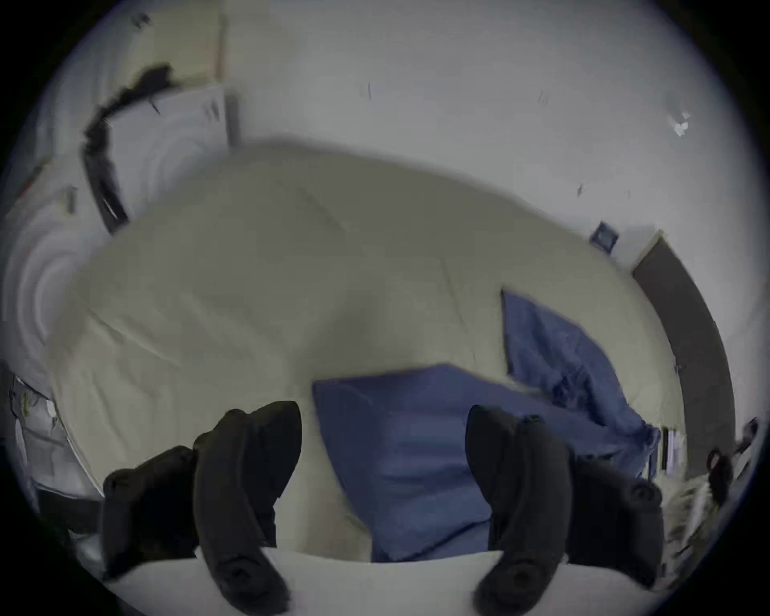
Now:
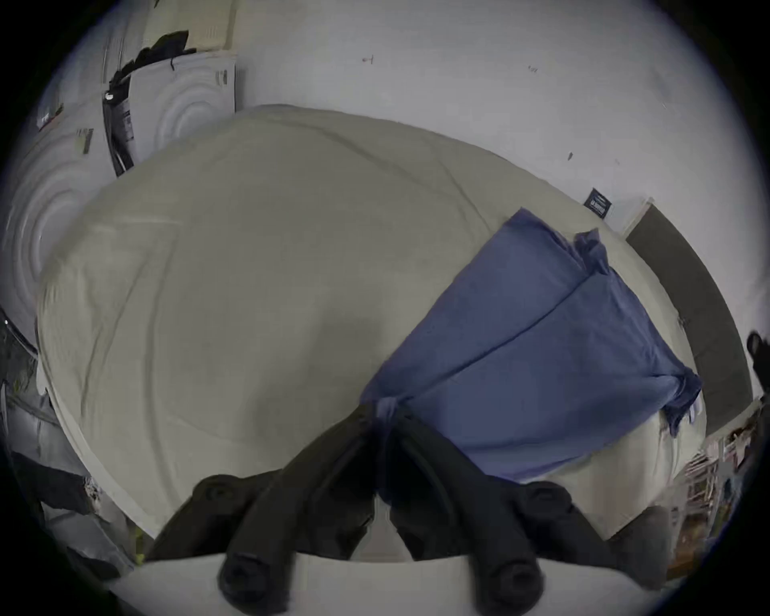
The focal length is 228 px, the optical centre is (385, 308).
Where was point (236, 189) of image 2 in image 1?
[212, 326]
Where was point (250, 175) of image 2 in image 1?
[223, 296]
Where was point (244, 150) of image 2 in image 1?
[215, 227]
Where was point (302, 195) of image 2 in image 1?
[281, 347]
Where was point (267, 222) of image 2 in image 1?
[253, 398]
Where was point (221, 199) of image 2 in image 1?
[199, 343]
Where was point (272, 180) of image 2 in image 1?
[247, 312]
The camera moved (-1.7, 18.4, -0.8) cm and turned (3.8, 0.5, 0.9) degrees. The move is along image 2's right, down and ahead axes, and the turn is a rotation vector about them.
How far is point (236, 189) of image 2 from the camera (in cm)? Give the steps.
In image 1: (212, 326)
Lens distortion: too large to triangulate
Estimated depth ≈ 21.5 cm
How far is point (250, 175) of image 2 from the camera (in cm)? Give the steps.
In image 1: (223, 296)
Lens distortion: too large to triangulate
Estimated depth ≈ 23.8 cm
